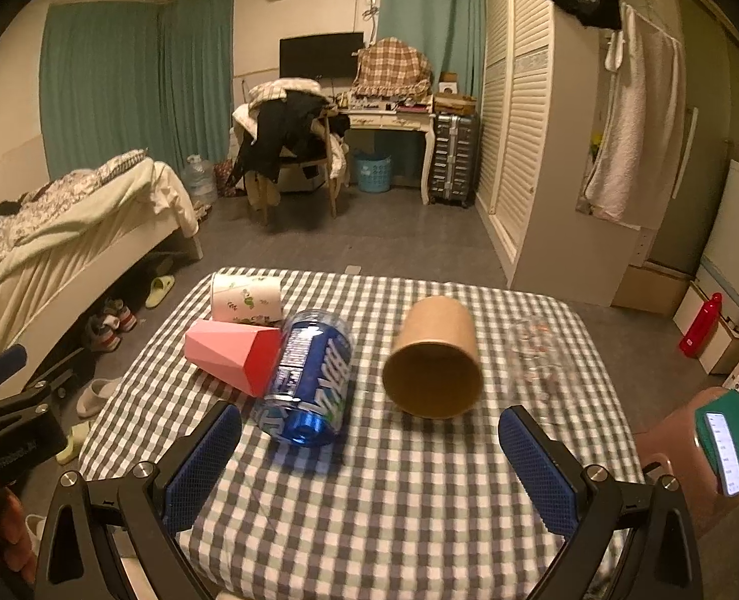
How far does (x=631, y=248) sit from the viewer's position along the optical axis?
41.88 inches

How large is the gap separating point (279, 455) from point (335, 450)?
0.05 meters

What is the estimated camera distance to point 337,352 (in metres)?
0.26

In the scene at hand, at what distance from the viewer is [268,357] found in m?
0.27

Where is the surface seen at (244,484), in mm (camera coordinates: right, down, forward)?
(-102, 147, 202)

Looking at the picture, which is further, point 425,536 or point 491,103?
point 491,103

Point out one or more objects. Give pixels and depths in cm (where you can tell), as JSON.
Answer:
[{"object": "checked table", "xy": [397, 520], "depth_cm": 18.7}, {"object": "white printed paper cup", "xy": [245, 300], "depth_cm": 32.7}, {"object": "blue plastic bottle", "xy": [311, 380], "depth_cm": 22.2}, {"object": "brown paper cup", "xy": [433, 357], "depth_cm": 30.6}, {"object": "pink faceted cup", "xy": [231, 353], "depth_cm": 25.1}, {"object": "phone", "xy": [727, 451]}]

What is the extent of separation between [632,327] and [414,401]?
1.57 metres

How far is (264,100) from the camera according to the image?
1.30 m

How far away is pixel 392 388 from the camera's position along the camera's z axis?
0.872 feet

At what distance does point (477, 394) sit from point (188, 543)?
0.27 metres

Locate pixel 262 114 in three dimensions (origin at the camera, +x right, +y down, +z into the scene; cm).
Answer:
(-54.8, -96.9, 132.8)

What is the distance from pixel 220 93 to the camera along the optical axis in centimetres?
234.6

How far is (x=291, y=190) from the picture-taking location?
2360 mm

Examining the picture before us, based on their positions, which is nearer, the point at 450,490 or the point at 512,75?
the point at 450,490

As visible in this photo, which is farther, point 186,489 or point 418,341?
point 418,341

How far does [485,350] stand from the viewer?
0.34 metres

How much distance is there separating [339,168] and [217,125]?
1891 millimetres
